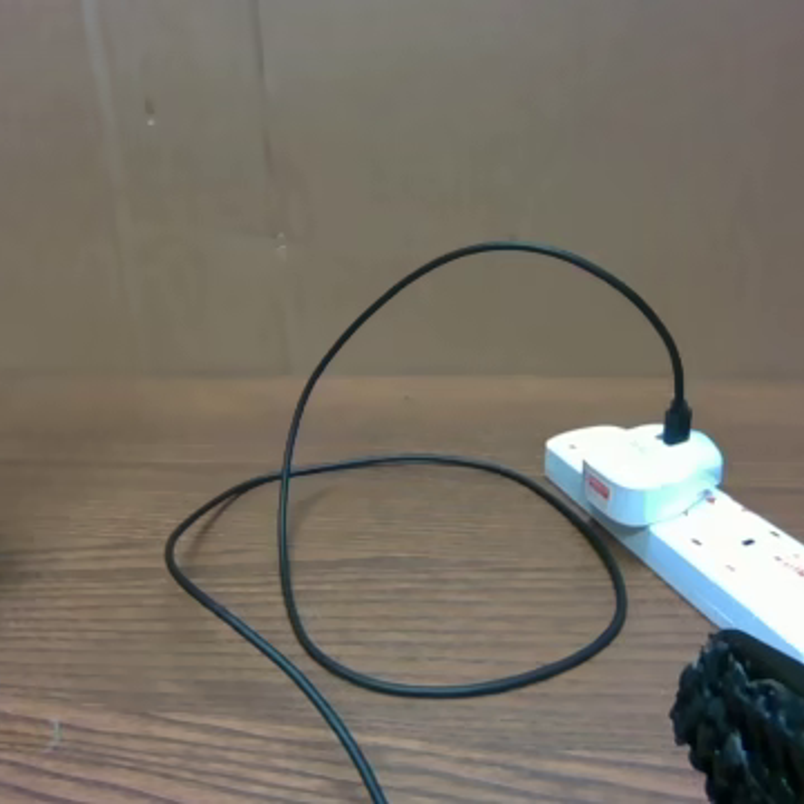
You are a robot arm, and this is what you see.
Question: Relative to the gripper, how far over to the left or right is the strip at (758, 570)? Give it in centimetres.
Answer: right 19.1 cm

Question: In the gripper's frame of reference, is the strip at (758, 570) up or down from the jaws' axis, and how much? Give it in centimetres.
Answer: down 14.3 cm

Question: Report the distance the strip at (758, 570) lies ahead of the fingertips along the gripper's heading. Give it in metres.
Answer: 0.205 m

